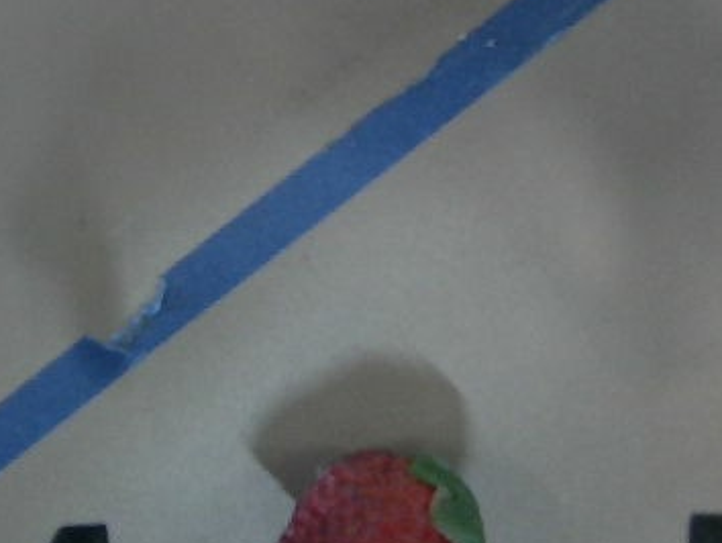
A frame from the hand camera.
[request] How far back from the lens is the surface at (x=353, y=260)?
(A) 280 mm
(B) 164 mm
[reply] (B) 164 mm
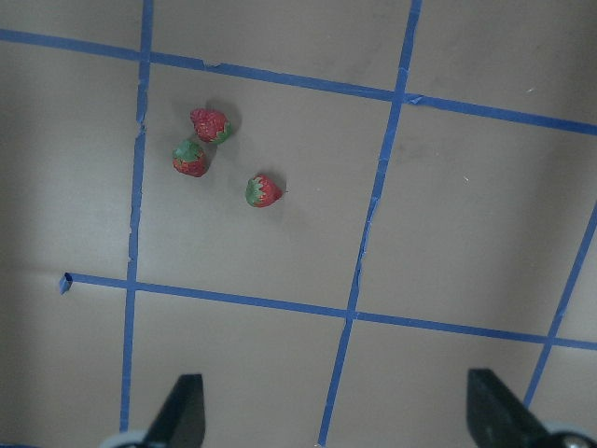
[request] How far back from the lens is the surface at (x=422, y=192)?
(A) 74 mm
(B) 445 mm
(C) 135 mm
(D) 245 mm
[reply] (B) 445 mm
